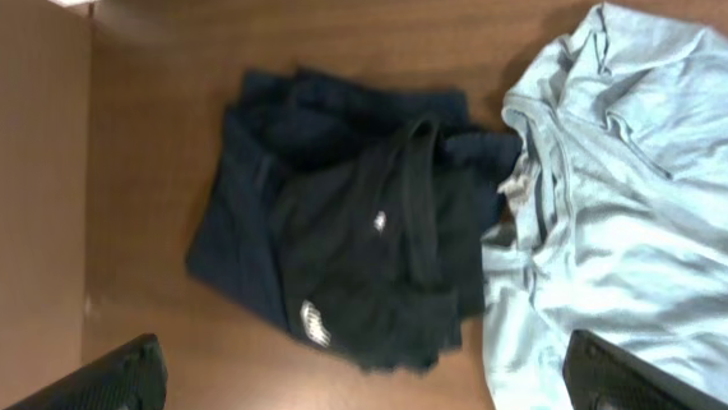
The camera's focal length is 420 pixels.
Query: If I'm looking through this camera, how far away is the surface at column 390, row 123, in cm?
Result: 38.1 cm.
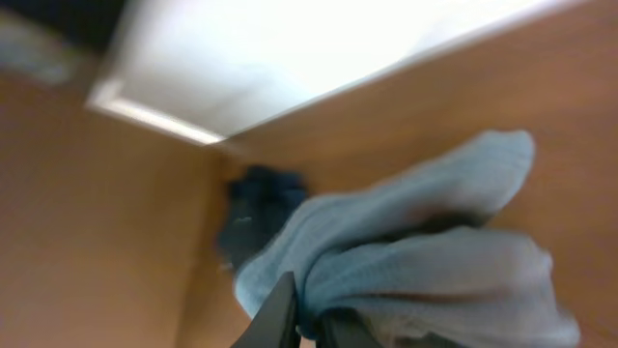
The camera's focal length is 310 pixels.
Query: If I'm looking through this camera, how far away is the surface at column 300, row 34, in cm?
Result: 53.4 cm.
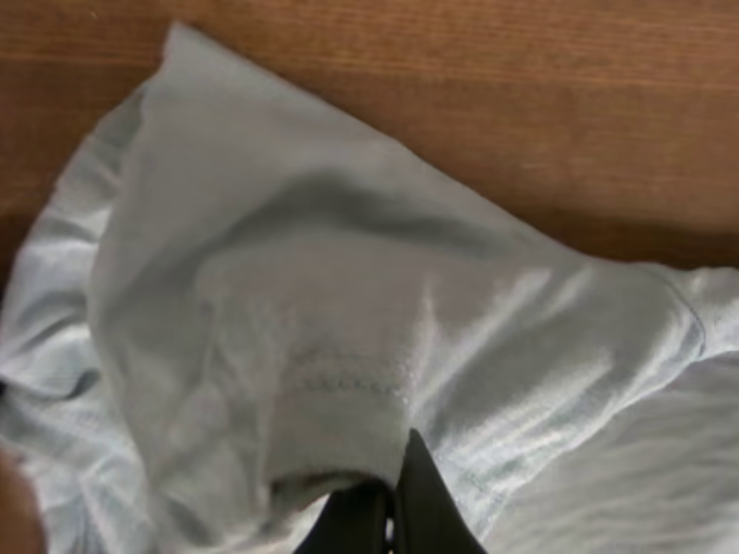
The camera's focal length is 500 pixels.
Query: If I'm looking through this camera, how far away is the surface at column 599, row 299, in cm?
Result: 20.3 cm.
